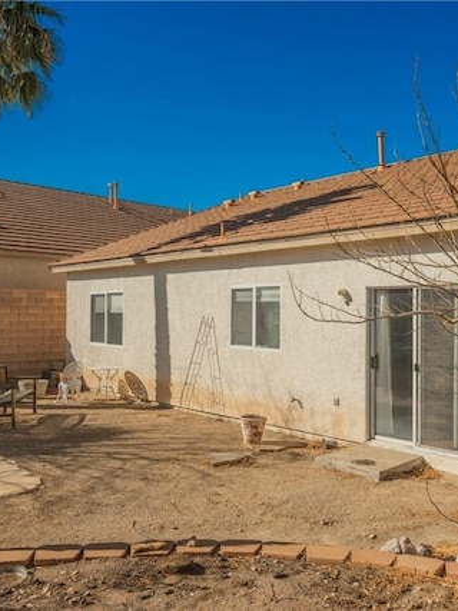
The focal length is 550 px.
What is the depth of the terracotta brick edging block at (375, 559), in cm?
401.2
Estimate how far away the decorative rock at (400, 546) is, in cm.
438.7
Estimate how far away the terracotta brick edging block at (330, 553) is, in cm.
409.4
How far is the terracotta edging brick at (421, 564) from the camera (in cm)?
386.9
